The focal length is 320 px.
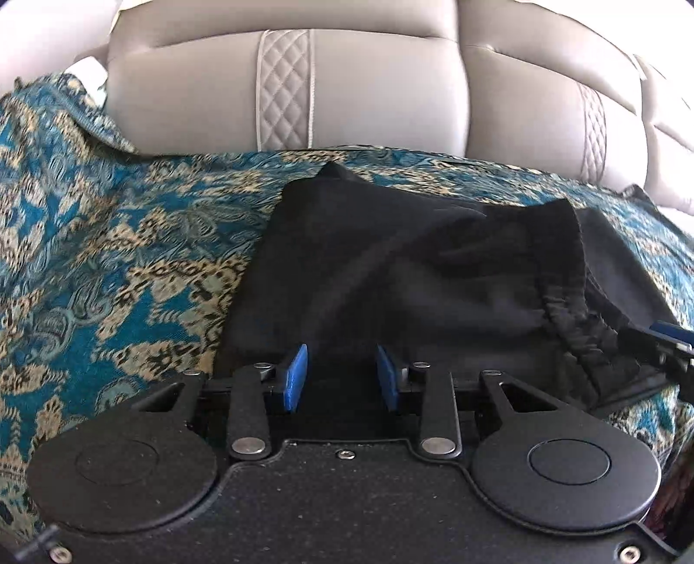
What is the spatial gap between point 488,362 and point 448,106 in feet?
1.63

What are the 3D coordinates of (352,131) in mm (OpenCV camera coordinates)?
(9, -231, 488)

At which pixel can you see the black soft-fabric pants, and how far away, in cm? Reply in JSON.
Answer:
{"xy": [391, 268], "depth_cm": 21.0}

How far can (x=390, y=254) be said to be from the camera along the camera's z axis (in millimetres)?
217

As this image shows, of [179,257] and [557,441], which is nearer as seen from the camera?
[557,441]

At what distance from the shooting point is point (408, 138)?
51.0 cm

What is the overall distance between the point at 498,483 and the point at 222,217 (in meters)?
0.31

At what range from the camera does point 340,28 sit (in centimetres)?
45.2

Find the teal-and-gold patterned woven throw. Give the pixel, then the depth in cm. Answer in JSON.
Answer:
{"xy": [108, 242], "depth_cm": 24.3}

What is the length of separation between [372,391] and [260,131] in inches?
17.74

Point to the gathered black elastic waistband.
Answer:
(577,321)

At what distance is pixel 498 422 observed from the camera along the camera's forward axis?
0.07 m

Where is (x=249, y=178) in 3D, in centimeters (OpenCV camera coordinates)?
(-12.5, -12.4, 38.9)

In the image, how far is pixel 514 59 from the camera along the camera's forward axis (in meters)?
0.49

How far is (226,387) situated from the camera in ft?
0.29

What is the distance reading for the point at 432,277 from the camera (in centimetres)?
20.8

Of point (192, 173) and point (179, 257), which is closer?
point (179, 257)

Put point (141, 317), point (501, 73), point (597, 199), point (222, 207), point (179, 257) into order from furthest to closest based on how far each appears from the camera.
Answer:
point (501, 73), point (597, 199), point (222, 207), point (179, 257), point (141, 317)

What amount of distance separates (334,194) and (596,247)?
10.85 inches

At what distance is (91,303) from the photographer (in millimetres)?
192
